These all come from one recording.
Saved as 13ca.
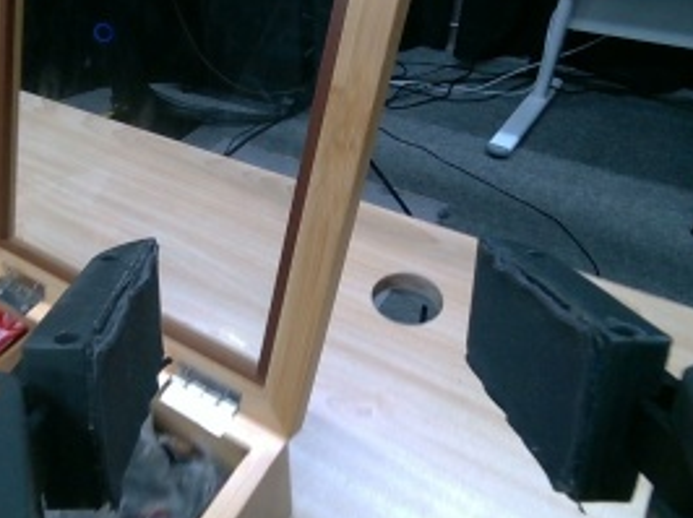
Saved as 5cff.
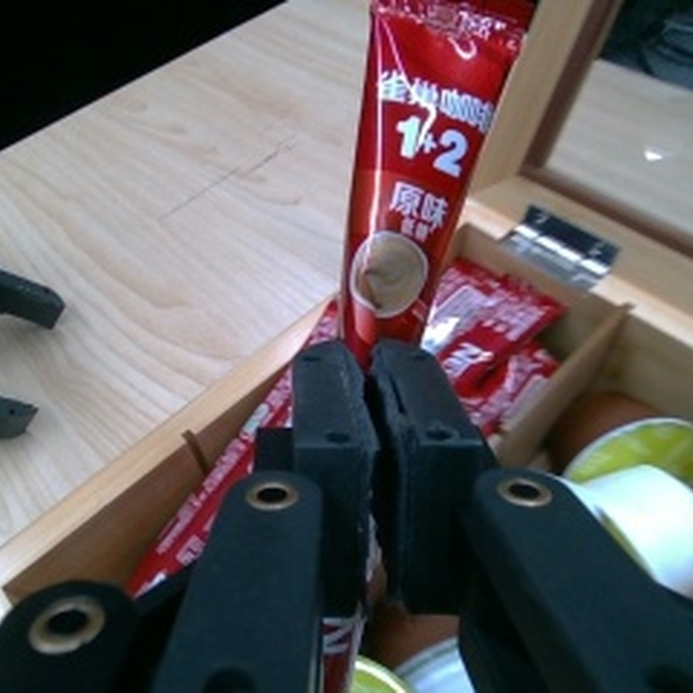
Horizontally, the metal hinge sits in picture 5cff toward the right.
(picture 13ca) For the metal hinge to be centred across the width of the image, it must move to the right.
